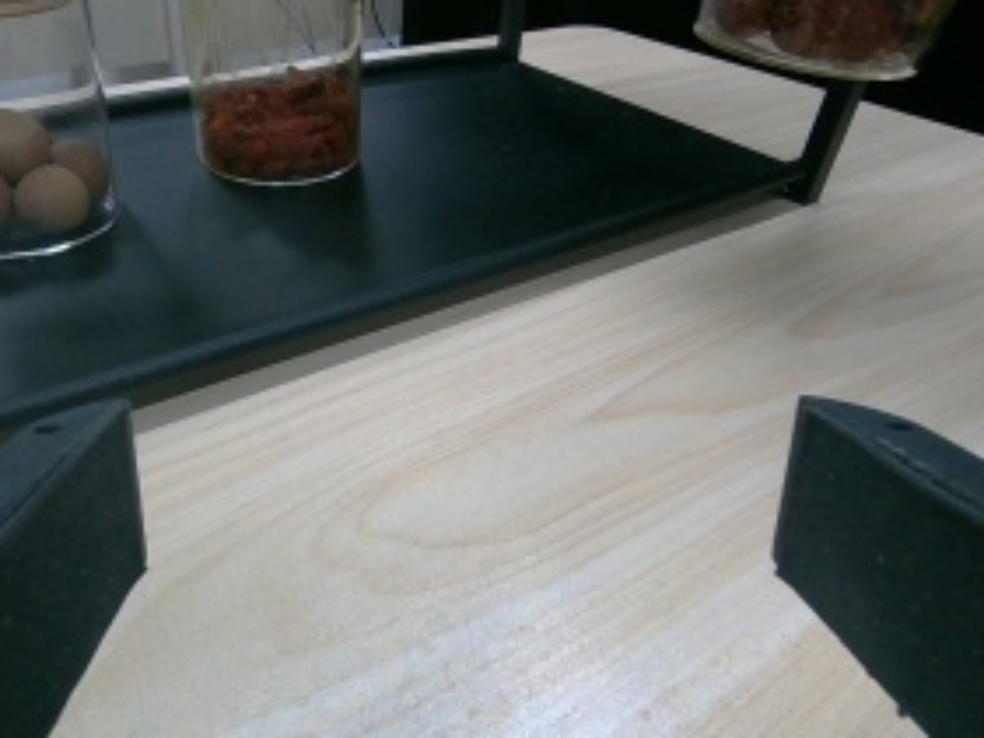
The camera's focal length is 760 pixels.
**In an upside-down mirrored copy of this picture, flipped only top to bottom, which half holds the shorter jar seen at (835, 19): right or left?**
Right.

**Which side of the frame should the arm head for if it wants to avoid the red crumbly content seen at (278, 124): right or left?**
Right.

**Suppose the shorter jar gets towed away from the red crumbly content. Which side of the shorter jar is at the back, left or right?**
Left.

